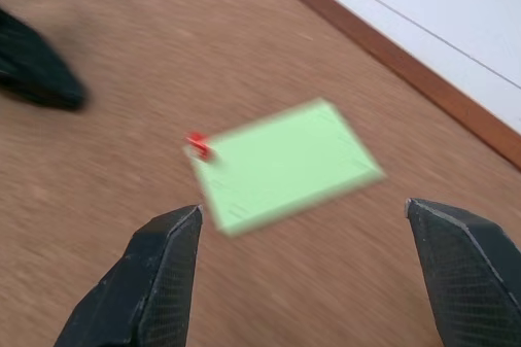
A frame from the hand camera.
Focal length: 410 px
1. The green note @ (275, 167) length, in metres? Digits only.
0.077
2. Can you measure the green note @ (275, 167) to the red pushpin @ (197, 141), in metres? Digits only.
0.038
